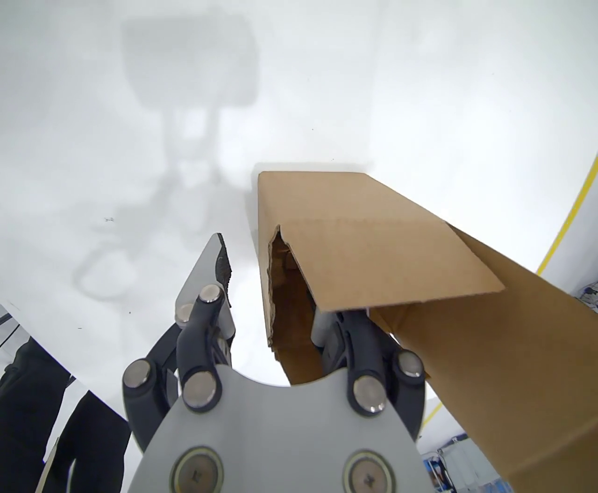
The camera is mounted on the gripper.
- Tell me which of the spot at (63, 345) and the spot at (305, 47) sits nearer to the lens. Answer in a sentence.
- The spot at (305, 47) is closer to the camera.
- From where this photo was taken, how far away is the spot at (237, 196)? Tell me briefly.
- About 0.165 m from the camera.
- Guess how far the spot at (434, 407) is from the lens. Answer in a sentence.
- That's 2.643 m.
